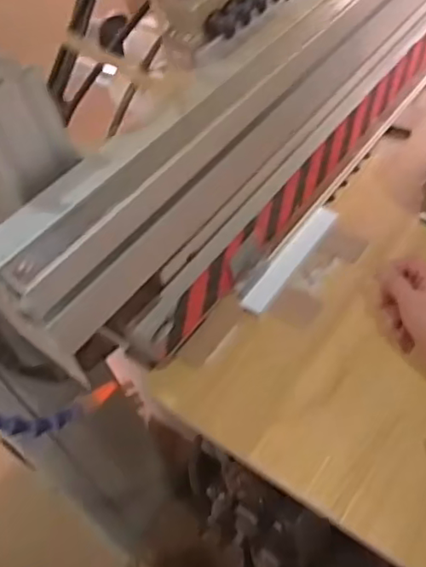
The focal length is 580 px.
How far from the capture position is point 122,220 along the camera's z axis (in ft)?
1.54

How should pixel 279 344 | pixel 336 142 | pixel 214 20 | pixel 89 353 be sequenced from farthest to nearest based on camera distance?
1. pixel 89 353
2. pixel 336 142
3. pixel 279 344
4. pixel 214 20

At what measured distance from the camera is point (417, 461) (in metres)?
0.51

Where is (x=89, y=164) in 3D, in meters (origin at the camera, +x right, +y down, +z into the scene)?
(-0.094, -0.095, 0.464)

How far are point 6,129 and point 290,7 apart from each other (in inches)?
12.51

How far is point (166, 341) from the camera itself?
1.913 feet

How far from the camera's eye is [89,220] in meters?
0.44

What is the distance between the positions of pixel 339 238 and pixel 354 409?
211 mm

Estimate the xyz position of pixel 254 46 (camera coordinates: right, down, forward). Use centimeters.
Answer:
(4.0, -22.5, 52.8)

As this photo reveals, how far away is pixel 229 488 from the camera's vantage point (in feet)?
3.02

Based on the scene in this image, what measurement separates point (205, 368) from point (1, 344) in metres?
0.32

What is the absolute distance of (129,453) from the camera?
4.244 feet

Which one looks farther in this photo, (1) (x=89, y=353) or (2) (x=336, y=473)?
(1) (x=89, y=353)

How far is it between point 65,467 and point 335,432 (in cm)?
78.6

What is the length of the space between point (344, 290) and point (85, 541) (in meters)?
1.00

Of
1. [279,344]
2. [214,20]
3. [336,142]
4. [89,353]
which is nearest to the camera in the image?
[214,20]

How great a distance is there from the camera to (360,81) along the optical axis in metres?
0.69

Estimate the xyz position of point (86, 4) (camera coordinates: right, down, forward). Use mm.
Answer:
(-129, -291, 597)

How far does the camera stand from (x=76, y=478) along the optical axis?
1.23 metres

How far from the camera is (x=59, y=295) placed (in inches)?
17.59

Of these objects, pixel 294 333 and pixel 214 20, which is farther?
pixel 294 333

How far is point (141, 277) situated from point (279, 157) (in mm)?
209
